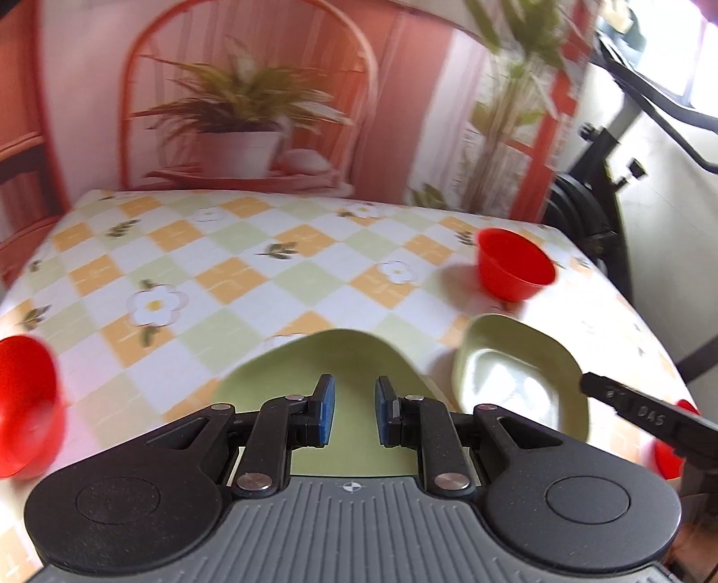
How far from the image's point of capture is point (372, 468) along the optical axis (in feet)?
0.699

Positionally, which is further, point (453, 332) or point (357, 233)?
point (357, 233)

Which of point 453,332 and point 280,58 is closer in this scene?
point 453,332

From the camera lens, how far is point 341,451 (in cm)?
21.8

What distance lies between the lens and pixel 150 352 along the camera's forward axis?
0.246 metres

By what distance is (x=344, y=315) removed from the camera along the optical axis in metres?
0.322

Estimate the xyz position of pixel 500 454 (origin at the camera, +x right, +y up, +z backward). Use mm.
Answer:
(35, -35, -68)

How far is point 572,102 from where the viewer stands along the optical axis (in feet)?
1.831

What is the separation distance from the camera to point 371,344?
0.781 ft

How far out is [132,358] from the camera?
236 millimetres

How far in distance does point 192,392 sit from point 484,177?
0.693 metres

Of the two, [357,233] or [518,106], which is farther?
[518,106]

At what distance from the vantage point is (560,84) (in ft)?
1.707

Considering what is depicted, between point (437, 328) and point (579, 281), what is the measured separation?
0.334 metres

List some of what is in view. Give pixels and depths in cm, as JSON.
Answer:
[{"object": "green plate", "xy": [341, 354], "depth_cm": 24.1}, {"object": "exercise bike", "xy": [597, 180], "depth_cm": 66.6}, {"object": "table", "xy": [189, 251], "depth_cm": 34.5}]

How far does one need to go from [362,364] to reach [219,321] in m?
0.137

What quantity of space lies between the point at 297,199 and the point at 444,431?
0.449m

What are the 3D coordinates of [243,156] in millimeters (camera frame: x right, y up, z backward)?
(-184, 248, -509)
